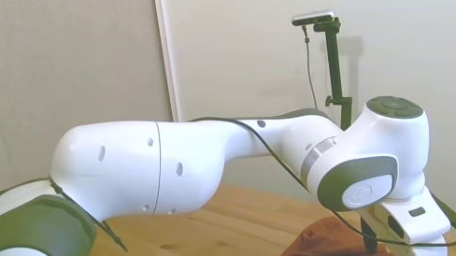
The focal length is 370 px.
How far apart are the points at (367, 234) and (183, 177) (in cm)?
45.1
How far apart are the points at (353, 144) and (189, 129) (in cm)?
21.6
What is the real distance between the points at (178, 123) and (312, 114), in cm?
24.1
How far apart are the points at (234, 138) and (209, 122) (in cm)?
5.4
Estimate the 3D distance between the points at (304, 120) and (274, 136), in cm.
5.1
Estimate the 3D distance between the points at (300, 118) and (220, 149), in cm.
19.4
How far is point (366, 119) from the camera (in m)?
0.485
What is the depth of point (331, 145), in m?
0.494
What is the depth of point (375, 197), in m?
0.480
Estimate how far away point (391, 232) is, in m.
0.572
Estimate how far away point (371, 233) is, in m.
0.666
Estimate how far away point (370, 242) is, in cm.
67.7
